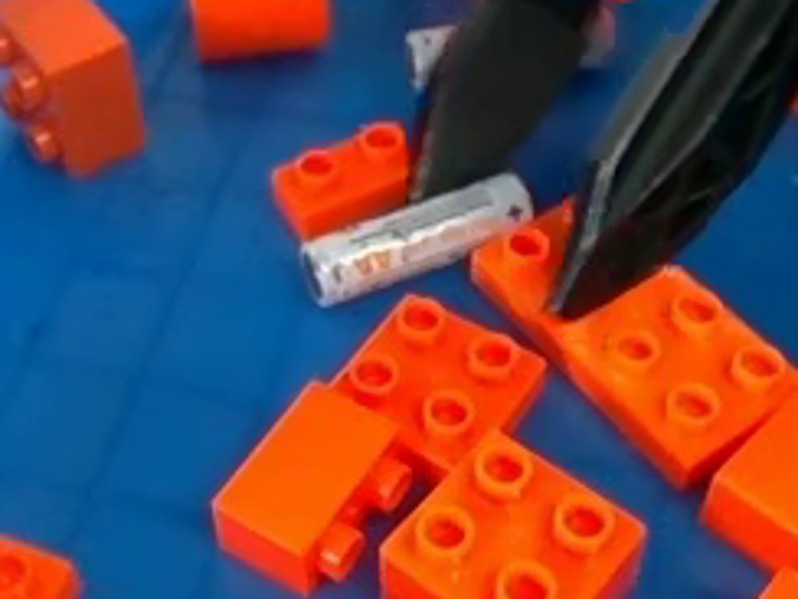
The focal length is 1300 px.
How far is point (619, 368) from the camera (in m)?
0.221
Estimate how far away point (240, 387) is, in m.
0.234
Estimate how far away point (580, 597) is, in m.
0.187
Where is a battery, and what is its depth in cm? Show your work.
Location: (436, 234)
Edges: (309, 278), (528, 200)
Size in the image = √((528 - 309)² + (278 - 200)²) = 232 px
True size ≈ 4.5 cm
Depth = focal length × true size / size in the image = 1300 × 4.5 / 232 = 25.2 cm
